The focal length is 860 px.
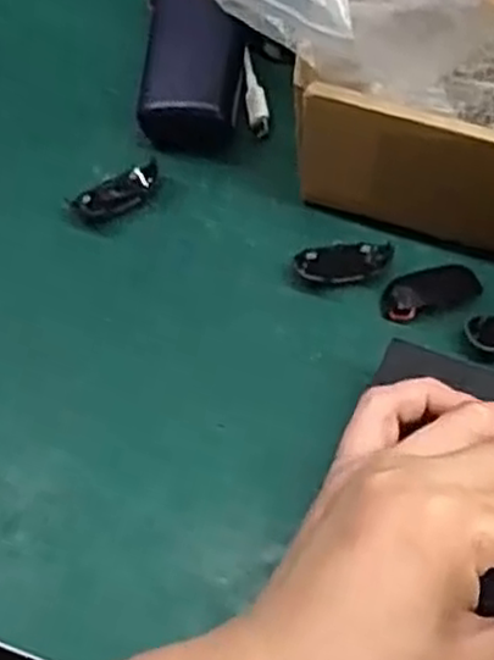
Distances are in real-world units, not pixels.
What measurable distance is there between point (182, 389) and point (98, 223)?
0.089 m

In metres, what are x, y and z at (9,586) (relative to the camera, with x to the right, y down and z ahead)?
(-0.088, 0.095, 0.314)

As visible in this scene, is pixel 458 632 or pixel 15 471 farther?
pixel 15 471

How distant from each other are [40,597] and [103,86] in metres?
0.255

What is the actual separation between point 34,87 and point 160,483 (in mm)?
223

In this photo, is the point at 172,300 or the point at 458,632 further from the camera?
the point at 172,300

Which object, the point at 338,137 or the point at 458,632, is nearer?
the point at 458,632

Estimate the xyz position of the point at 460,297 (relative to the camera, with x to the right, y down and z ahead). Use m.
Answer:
(0.092, -0.014, 0.369)

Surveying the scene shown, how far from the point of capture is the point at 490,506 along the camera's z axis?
0.229 metres

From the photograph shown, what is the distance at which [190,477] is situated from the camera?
1.100ft

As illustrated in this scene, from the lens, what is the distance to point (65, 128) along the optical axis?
432 millimetres

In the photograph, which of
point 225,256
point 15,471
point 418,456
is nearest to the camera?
point 418,456

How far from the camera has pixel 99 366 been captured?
0.360 metres

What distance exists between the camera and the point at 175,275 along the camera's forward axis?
0.380 m

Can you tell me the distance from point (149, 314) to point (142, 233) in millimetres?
43

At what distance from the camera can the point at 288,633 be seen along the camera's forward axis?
0.756ft

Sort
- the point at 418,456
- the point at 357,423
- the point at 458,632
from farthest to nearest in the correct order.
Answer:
the point at 357,423 > the point at 418,456 > the point at 458,632

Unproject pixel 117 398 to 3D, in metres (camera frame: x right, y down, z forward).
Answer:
(-0.053, 0.028, 0.354)

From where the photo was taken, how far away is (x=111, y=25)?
464mm

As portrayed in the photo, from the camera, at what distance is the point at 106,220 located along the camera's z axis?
0.394m

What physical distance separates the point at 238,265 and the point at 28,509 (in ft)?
0.447

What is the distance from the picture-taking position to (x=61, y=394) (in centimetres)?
35.5

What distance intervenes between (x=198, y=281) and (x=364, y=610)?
0.634ft
